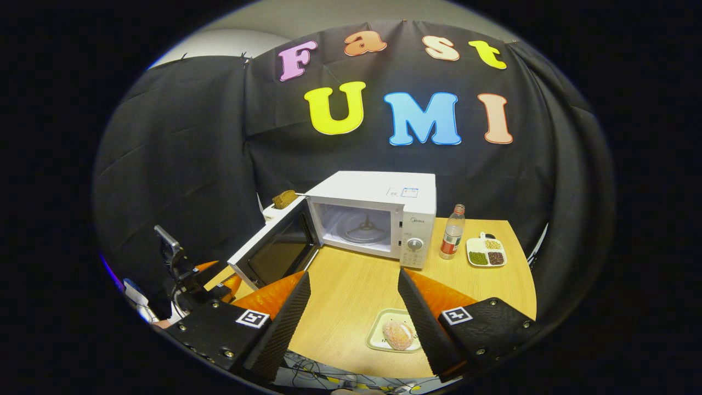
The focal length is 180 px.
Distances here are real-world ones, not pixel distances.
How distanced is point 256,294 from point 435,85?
937 millimetres

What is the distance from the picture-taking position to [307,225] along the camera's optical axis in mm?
566

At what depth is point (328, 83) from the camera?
698 millimetres

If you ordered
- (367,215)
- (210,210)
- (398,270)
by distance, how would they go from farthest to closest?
(210,210) > (367,215) > (398,270)

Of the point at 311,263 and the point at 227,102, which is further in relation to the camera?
the point at 227,102

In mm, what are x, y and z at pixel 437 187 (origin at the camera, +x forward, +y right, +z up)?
(788, 423, 80)

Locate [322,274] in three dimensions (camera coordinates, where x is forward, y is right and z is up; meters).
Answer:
(0.522, -0.095, -0.267)

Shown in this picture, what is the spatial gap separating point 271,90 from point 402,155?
892 millimetres

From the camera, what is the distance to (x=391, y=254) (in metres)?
0.537

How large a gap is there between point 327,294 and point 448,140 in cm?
84.3

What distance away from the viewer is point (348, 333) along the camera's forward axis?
12.48 inches

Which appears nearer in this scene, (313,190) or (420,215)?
(420,215)

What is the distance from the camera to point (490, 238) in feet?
1.719

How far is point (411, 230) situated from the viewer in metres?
0.430

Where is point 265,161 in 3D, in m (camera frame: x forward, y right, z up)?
(0.961, -0.533, 0.283)

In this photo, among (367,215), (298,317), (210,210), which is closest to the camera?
(298,317)

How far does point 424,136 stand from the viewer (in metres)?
0.706

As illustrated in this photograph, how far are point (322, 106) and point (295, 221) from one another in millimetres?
678

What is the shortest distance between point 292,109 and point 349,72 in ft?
1.292

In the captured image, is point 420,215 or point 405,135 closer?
point 420,215

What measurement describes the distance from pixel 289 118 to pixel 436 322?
1.061 metres

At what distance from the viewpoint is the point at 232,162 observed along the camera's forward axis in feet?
2.875

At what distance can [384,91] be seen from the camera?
2.150 feet
